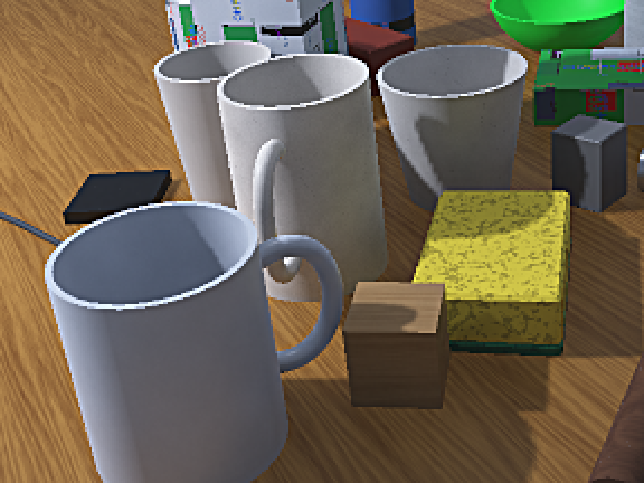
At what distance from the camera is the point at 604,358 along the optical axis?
496 millimetres

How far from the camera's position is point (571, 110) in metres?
0.721

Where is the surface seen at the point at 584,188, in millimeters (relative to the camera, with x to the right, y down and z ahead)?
(151, -30, 615)

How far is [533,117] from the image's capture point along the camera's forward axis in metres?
0.748

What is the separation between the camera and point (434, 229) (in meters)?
0.556

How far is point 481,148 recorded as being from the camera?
2.000 feet

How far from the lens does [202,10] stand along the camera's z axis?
0.641 meters

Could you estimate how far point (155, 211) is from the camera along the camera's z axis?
1.549 ft

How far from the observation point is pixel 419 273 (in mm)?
519

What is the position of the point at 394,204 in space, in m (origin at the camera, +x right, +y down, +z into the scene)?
(0.045, -0.023, 0.657)

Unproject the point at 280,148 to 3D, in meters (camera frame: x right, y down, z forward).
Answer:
(-0.020, -0.045, 0.519)

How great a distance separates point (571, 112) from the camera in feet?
2.370
